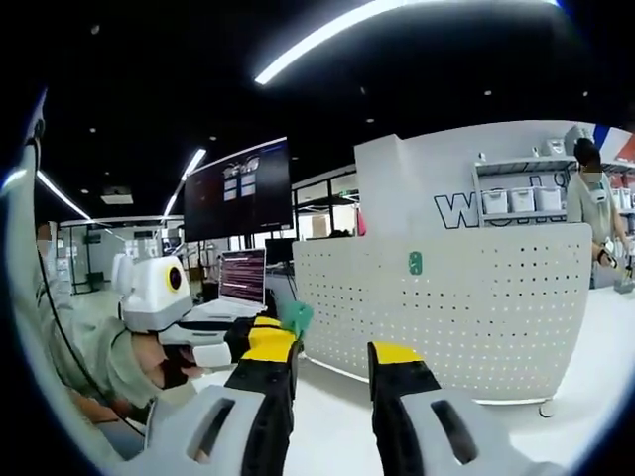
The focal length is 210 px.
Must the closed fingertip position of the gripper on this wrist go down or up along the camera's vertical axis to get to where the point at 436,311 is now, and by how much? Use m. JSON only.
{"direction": "down", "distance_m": 0.071}

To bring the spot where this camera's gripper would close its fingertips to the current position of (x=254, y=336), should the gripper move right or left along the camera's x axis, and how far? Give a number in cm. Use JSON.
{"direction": "left", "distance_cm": 7.2}

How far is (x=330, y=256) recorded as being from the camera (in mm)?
498

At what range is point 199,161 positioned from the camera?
2508 mm

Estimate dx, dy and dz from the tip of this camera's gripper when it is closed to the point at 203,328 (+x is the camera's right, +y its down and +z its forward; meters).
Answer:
(-0.126, 0.022, 0.028)

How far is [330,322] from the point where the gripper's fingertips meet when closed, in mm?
412

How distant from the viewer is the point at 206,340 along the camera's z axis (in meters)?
0.135

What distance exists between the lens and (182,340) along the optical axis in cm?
12.6

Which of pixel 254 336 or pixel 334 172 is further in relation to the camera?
pixel 334 172

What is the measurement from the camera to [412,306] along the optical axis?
0.374 meters

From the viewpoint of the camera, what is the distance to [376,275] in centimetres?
42.2

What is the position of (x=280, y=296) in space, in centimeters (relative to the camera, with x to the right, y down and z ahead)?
(-63.8, 67.3, 261.8)

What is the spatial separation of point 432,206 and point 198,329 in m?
2.928

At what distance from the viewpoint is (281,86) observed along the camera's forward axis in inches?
74.87

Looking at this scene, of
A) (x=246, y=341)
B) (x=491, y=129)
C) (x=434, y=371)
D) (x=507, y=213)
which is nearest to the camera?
(x=246, y=341)

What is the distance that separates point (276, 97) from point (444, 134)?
7.537 feet

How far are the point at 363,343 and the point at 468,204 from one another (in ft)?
8.541

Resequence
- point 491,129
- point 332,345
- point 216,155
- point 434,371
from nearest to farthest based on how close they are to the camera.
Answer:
point 434,371 < point 332,345 < point 491,129 < point 216,155

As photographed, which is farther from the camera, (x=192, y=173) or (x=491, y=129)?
(x=491, y=129)

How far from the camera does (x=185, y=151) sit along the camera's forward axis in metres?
2.663

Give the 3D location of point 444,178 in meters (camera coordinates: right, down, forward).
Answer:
(1.554, -0.879, 2.431)

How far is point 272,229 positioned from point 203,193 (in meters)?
0.405

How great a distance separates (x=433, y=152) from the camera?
98.07 inches

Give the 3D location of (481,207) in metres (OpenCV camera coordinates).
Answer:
(1.503, -0.361, 1.660)

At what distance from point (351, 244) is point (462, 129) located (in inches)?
115.12

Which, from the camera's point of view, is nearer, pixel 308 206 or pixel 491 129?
pixel 491 129

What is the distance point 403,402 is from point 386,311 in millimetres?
381
